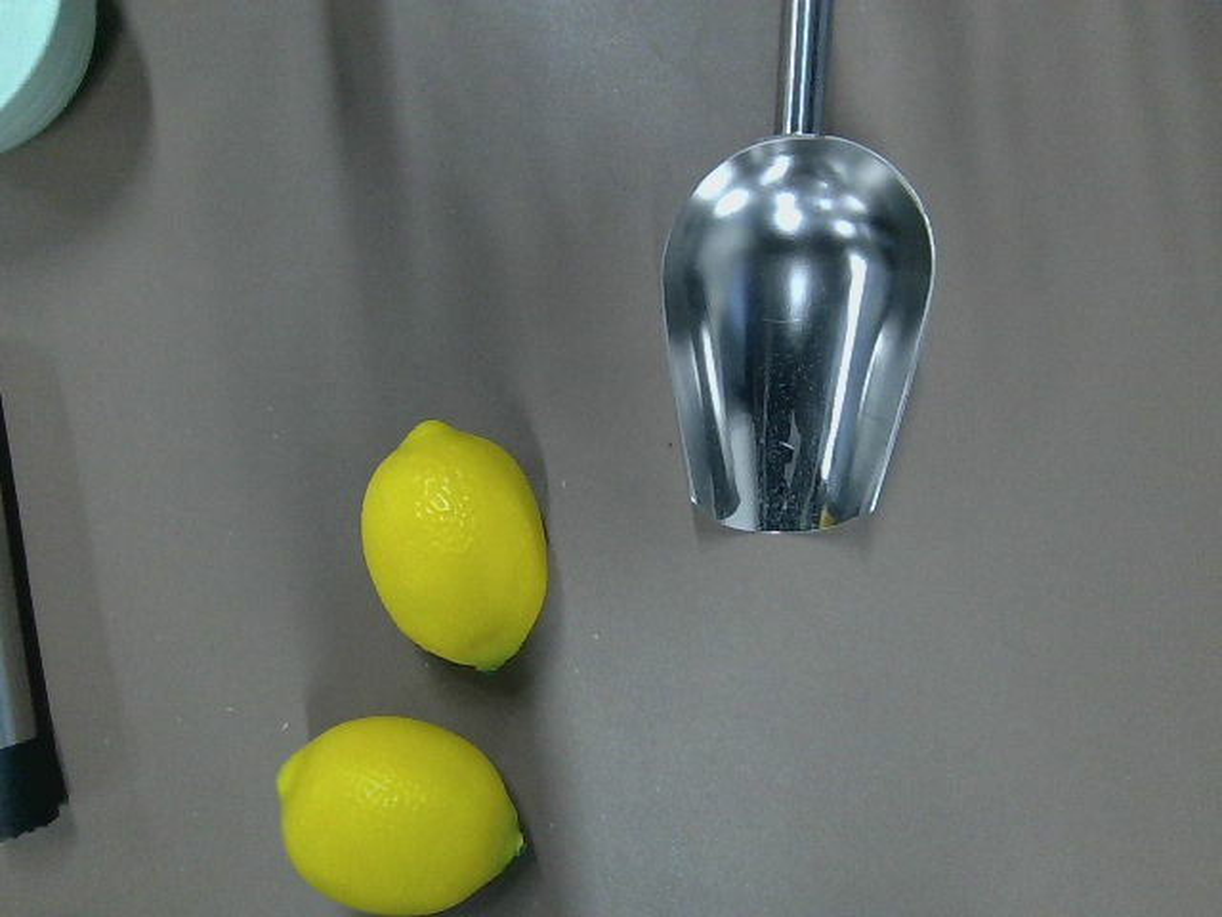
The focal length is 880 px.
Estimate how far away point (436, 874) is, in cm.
30.6
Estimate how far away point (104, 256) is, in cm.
36.8
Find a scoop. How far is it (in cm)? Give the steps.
Location: (800, 363)
Edge pixels: (663, 266), (932, 266)
Apparent size = 932 - 663 = 269 px
Real size ~ 9.6 cm
Depth = focal length * real size / apparent size = 880 * 9.6 / 269 = 31.4 cm
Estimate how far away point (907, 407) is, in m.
0.352
